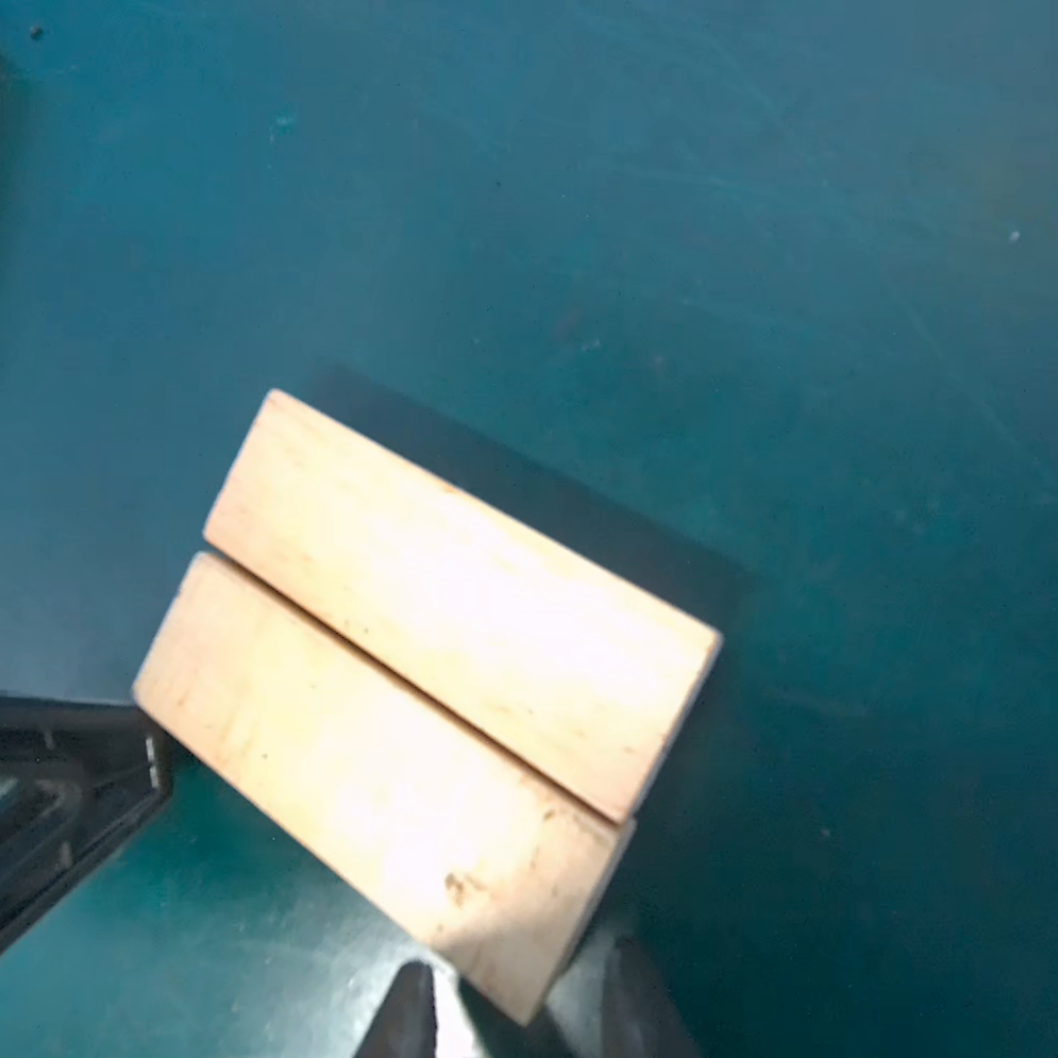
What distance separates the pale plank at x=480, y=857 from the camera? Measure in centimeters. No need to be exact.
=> 9 cm.
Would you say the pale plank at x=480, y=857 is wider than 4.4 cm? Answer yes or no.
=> No.
